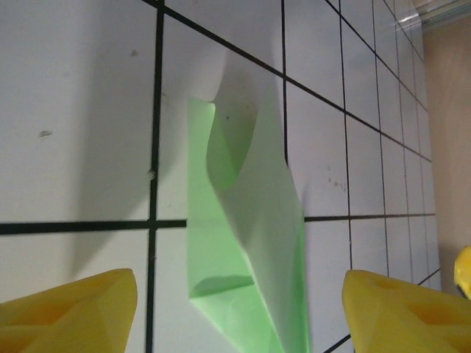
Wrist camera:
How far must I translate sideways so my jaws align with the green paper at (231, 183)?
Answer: My estimate is 0.3cm to the left.
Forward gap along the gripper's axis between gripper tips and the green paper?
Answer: 7.1cm from the fingertips.
